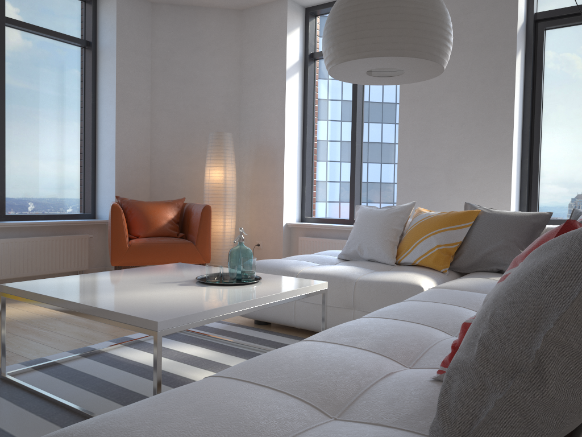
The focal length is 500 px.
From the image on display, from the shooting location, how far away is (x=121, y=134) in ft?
17.5

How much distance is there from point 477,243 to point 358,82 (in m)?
1.31

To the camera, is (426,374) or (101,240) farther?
(101,240)

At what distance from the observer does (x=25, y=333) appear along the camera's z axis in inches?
122

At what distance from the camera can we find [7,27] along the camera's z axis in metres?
4.79

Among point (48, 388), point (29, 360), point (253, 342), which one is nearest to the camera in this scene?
point (48, 388)

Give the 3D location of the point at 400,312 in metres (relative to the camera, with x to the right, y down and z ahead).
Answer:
(0.43, 0.36, 1.96)

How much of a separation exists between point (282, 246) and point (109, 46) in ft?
9.16

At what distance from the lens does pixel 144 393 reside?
217cm

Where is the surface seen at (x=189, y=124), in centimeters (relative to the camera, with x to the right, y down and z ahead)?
(-115, -106, 570)

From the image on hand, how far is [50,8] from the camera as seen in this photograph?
16.8ft

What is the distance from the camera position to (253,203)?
569 centimetres

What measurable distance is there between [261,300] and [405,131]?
300 centimetres

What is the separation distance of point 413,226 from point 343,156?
7.42 ft

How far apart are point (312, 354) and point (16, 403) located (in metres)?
1.40

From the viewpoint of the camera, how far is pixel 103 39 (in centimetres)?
535

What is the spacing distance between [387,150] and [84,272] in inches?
133

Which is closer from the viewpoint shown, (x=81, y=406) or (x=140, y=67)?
(x=81, y=406)

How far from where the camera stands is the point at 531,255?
78 cm

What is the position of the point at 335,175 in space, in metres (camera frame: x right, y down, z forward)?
(0.50, -0.48, 5.61)

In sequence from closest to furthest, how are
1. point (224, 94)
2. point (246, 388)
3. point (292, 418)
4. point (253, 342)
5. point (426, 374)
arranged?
point (292, 418)
point (246, 388)
point (426, 374)
point (253, 342)
point (224, 94)

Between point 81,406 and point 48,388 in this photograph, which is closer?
point 81,406

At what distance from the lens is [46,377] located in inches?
91.8
